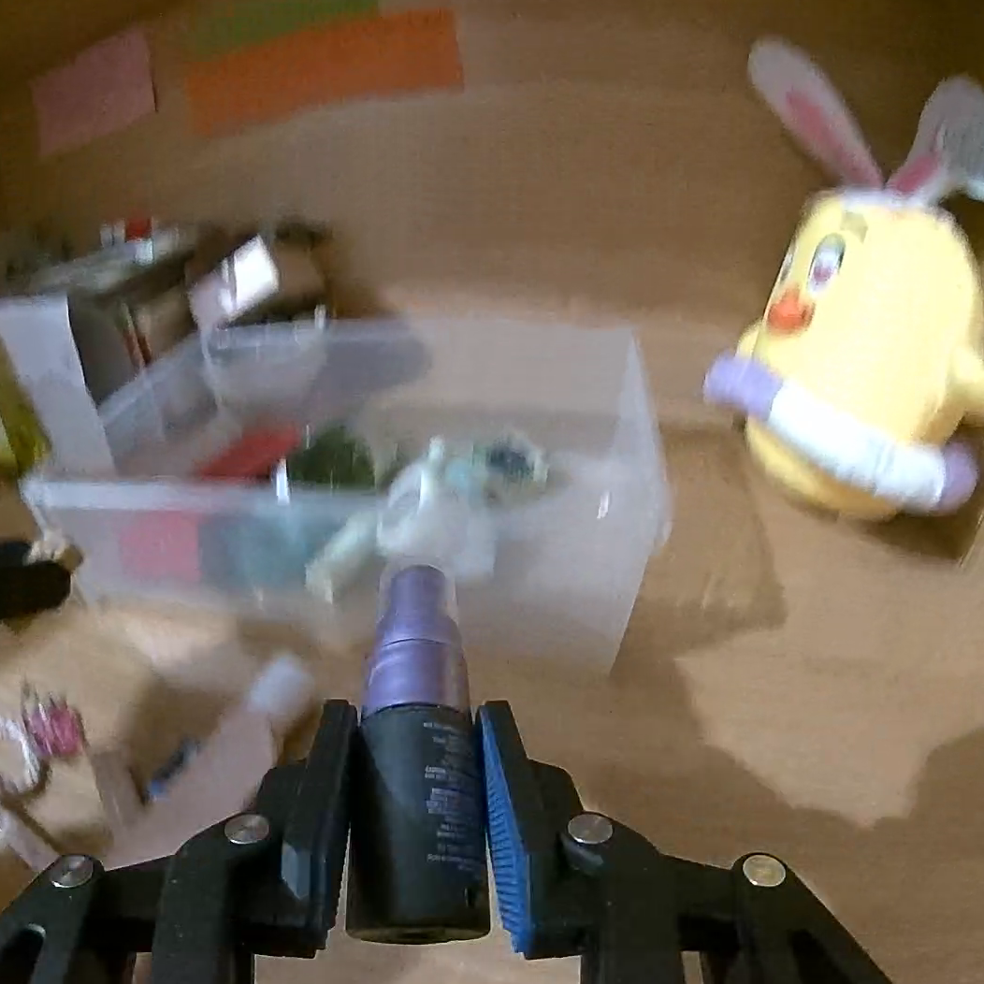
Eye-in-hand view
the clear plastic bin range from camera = 17cm
